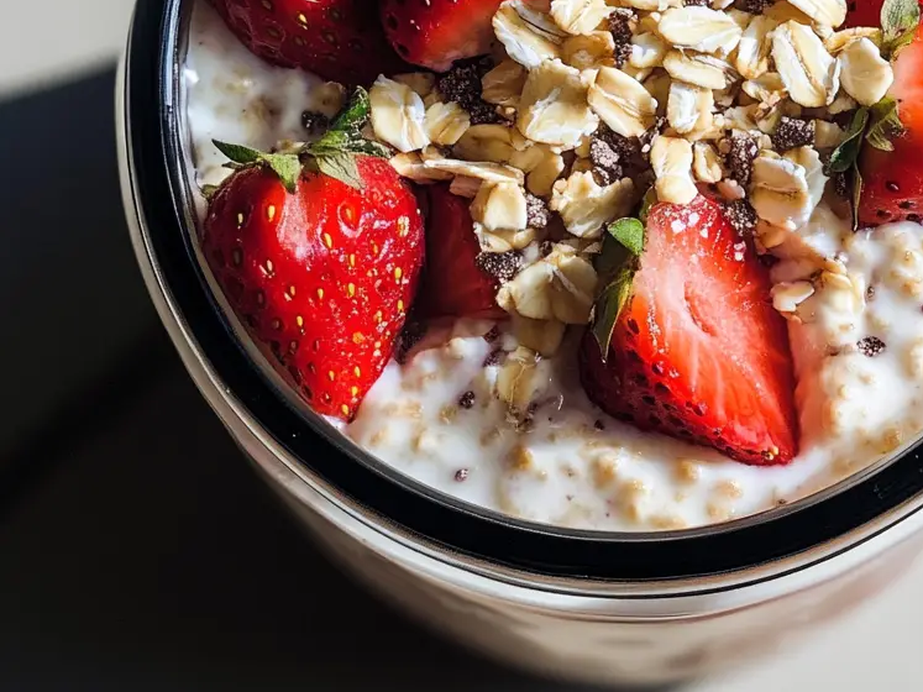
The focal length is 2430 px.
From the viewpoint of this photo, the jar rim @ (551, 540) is 0.221 metres away.
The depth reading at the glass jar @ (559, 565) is 0.221 metres.
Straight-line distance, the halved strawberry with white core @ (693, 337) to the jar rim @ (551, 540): 0.023 metres.
